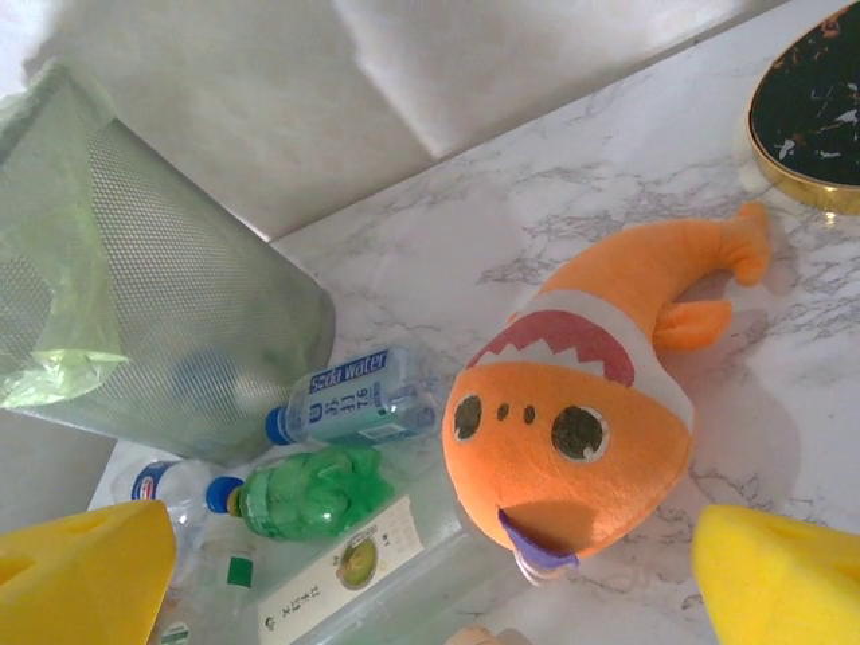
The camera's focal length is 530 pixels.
[request] If a wiper moved rightward across the whole photo, which would it pass later, the orange fish toy located at [569, 426] or the blue-labelled bottle located at [380, 397]?
[reply] The orange fish toy
[request] If a finger tracing straight across the picture must touch the orange fish toy located at [569, 426] before the white label located at [386, 543], does it start from the right or left?
[reply] Right
[request] If a point cloud filter discards everything beyond a cutoff distance, which of the orange fish toy located at [569, 426] or the green bottle located at [305, 496] could survive while the other is cut?
[reply] The orange fish toy
